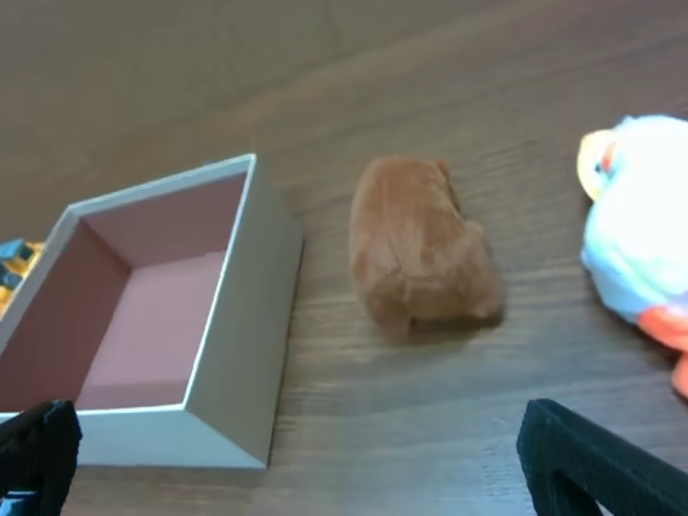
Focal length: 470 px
my fingertips and the white duck toy @ (664, 172): how far apart?
23.3 cm
How far does the hand need to go straight ahead to be even with the brown plush toy @ (426, 278)?
15.0 cm
To center the gripper on the brown plush toy @ (426, 278), go left or right?
Right
